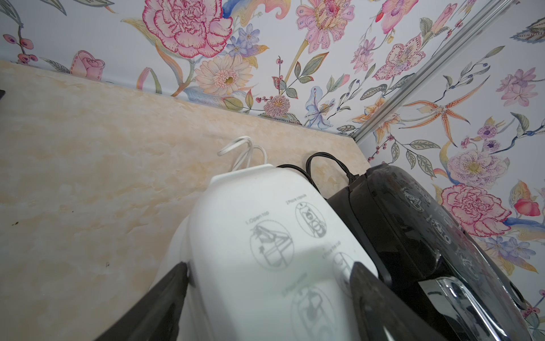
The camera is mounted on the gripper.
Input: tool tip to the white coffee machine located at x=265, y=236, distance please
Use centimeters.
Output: Roughly 2.0 cm.
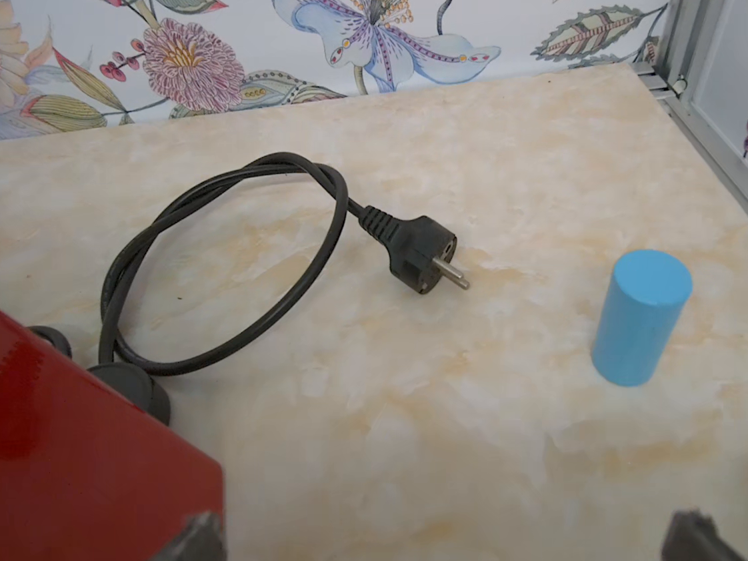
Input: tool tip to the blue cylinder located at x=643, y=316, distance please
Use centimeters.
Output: Roughly 12.3 cm.
